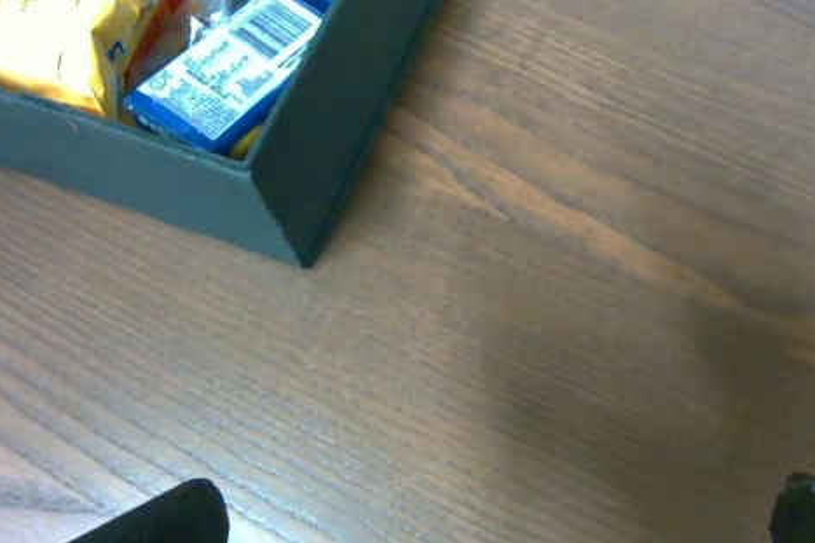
Q1. To reach the yellow snack packet at column 51, row 49, does the white barcode packet at column 206, row 98 need to go left or right, judging by the image?
A1. left

Q2. If the gripper travels 300 millimetres the way it's pointing, do its fingertips stop short of the point level with the yellow snack packet at column 51, row 49? (Y/N)
A2. N

